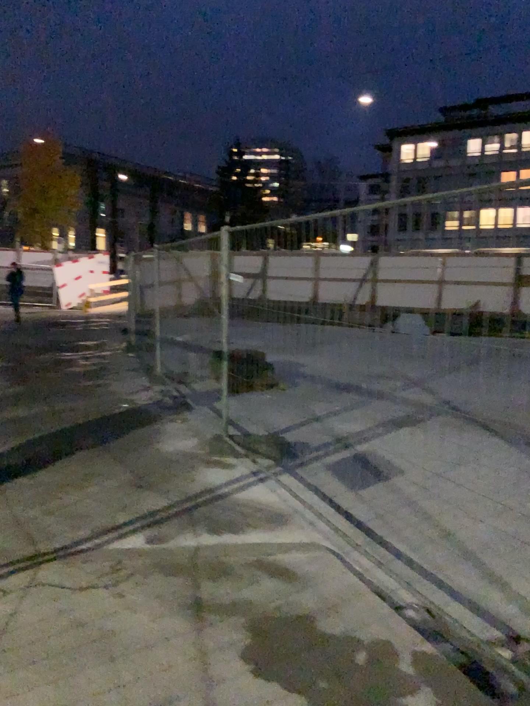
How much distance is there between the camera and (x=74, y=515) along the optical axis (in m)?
3.80

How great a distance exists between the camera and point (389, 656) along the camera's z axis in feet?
7.77

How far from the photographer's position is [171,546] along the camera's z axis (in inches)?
133

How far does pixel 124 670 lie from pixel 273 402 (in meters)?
2.18

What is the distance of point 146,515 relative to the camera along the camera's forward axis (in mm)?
3824

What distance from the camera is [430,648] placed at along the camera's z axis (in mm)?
2447

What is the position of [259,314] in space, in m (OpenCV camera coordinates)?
(-0.03, -0.23, 4.43)

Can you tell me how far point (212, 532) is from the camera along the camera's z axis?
357 centimetres

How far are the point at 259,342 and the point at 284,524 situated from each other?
1.35 meters

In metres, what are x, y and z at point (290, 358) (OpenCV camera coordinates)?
(0.17, 0.09, 3.92)

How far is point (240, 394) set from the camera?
475 cm

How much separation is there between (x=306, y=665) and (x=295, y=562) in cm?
90

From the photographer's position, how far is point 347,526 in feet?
12.0

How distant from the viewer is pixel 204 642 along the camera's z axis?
95.7 inches

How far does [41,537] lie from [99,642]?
1.24m

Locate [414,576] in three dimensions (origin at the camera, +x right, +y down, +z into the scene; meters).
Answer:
(0.78, 1.20, 3.05)

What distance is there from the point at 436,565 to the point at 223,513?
1.39m
